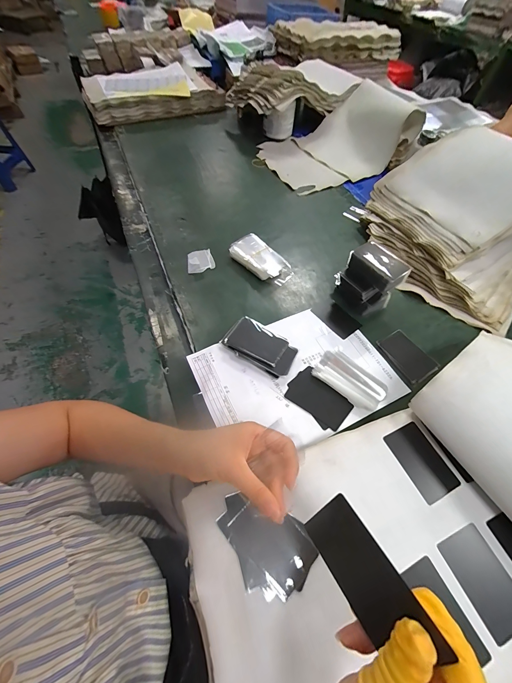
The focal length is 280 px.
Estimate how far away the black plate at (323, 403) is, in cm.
42.4
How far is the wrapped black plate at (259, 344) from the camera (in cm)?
45.2
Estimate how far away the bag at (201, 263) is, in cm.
57.0
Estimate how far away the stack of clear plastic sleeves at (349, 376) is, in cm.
44.2
